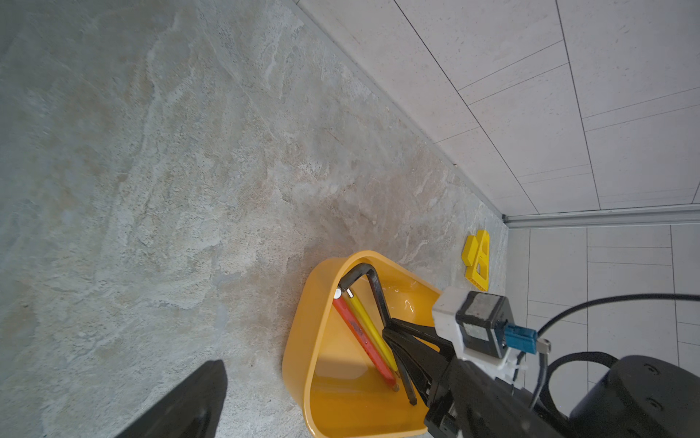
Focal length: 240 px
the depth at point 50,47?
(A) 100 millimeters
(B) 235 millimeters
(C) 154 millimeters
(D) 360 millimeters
C
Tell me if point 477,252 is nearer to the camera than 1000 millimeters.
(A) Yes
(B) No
A
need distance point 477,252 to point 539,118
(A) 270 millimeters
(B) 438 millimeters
A
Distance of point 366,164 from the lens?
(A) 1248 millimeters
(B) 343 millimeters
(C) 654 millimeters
B
